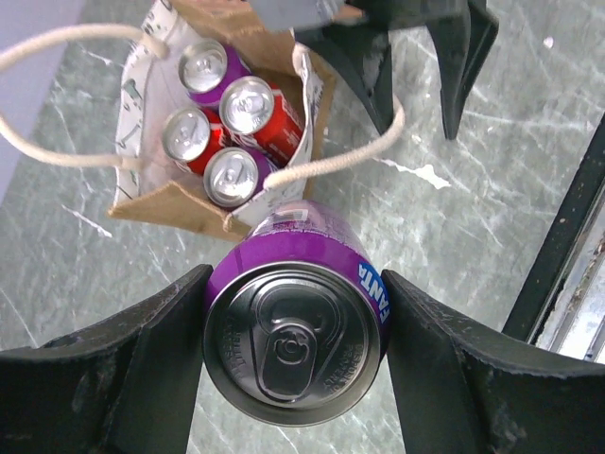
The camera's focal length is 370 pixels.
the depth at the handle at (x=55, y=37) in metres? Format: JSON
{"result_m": 0.285}
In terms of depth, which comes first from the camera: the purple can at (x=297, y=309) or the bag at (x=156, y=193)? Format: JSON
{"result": "purple can"}
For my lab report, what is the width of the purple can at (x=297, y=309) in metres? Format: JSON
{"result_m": 0.065}
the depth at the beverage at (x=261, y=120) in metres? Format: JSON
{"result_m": 0.331}
